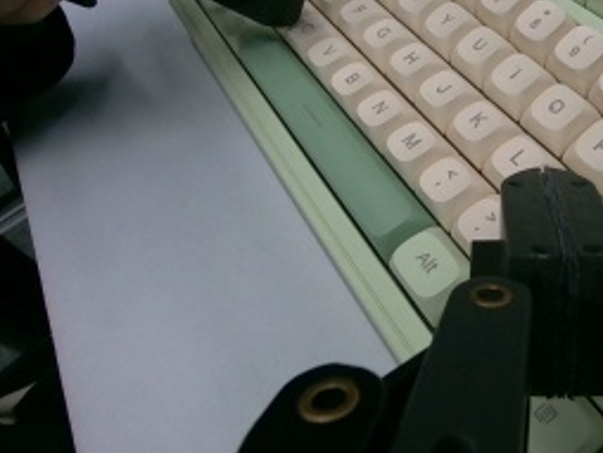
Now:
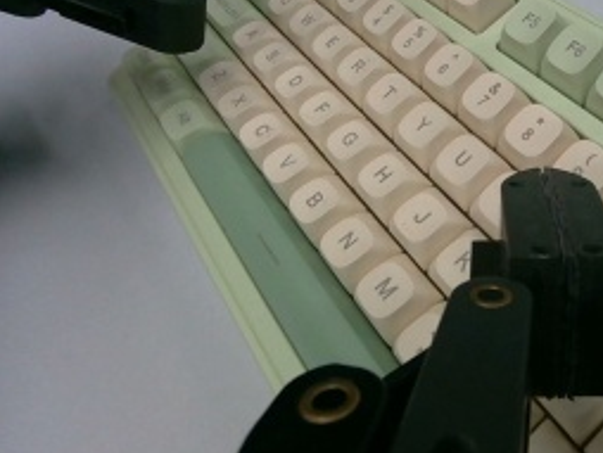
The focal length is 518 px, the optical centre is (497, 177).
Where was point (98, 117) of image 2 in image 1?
[156, 34]
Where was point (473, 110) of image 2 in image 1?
[490, 7]
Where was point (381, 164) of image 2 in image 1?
[409, 51]
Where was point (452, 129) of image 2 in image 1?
[471, 23]
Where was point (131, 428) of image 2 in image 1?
[191, 270]
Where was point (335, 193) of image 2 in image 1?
[370, 74]
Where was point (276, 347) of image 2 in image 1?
[317, 191]
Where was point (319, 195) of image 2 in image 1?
[355, 75]
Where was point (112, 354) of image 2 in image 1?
[173, 216]
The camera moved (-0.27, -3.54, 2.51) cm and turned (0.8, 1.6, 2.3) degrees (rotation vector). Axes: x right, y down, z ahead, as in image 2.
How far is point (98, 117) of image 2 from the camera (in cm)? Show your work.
Match in image 1: (156, 34)
Lens distortion: small
Corrected for the turn = (156, 34) rotated by (-0.8, -1.6, -2.3) degrees = (131, 53)
Shift in y = 53 - 117 = -64 px
Pixels from centre = 53 - 177 = -124 px
Depth = (focal length * move down - pixels from centre * move ahead) / shift = (518 * (-3.54) - (-124) * 2.51) / (-64) = (-1833.72 - (-311.24)) / (-64) = -1522.48 / (-64) = 23.8 cm
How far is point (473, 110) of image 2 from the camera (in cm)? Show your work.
Match in image 1: (490, 7)
Lens distortion: small
Corrected for the turn = (490, 7) rotated by (-0.8, -1.6, -2.3) degrees = (469, 16)
Shift in y = 16 - 110 = -94 px
Pixels from centre = 16 - 177 = -161 px
Depth = (focal length * move down - pixels from centre * move ahead) / shift = (518 * (-3.54) - (-161) * 2.51) / (-94) = (-1833.72 - (-404.11)) / (-94) = -1429.61 / (-94) = 15.2 cm
